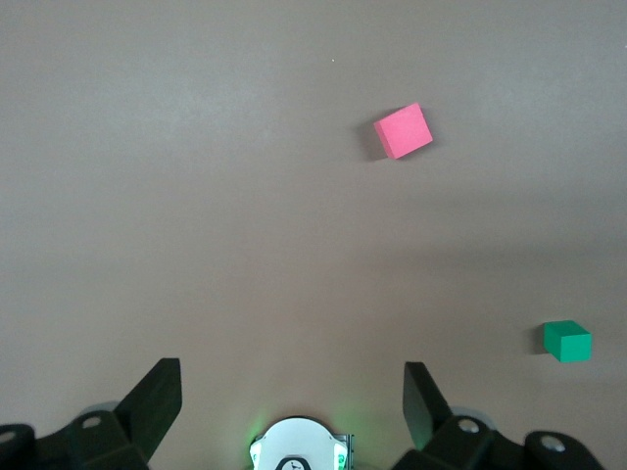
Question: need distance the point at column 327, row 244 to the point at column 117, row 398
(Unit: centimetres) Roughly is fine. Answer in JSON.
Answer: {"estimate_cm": 51}

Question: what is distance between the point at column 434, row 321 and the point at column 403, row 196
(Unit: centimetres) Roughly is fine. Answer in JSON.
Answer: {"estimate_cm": 23}

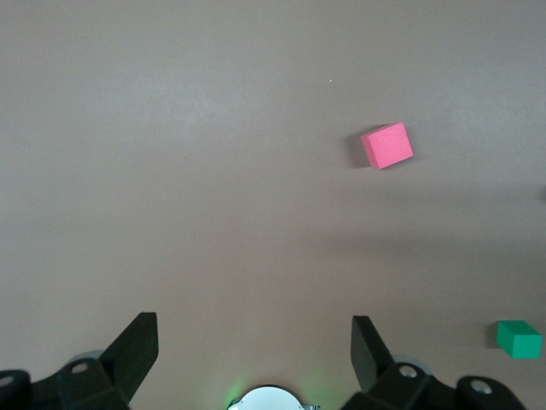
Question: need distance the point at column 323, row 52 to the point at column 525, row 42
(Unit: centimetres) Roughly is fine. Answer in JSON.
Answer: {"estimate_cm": 34}

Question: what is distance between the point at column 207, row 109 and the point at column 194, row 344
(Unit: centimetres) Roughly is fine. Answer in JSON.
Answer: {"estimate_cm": 49}

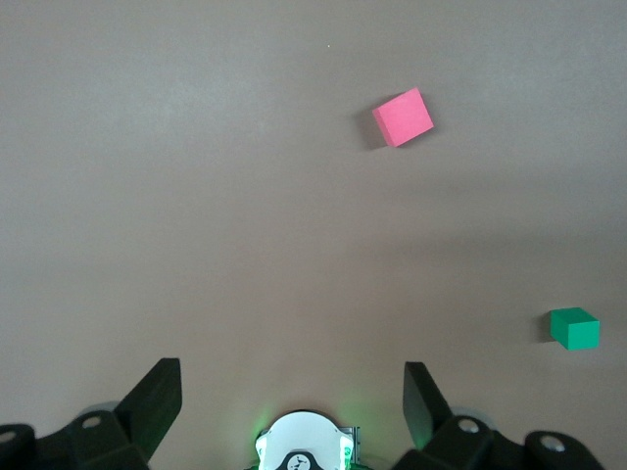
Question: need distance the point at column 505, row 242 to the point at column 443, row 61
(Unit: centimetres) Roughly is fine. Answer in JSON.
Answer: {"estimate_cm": 30}

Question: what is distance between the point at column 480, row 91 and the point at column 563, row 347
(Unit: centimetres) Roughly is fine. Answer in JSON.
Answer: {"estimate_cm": 44}

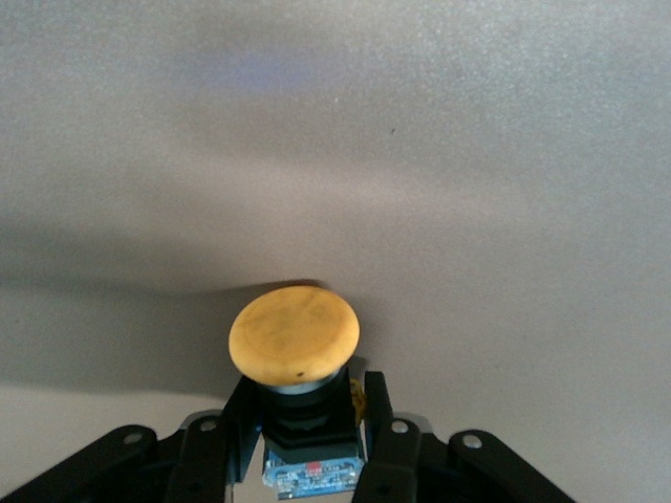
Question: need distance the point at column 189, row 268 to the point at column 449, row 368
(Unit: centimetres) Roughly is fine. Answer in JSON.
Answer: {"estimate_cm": 11}

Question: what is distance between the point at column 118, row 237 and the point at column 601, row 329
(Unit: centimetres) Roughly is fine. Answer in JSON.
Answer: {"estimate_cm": 18}

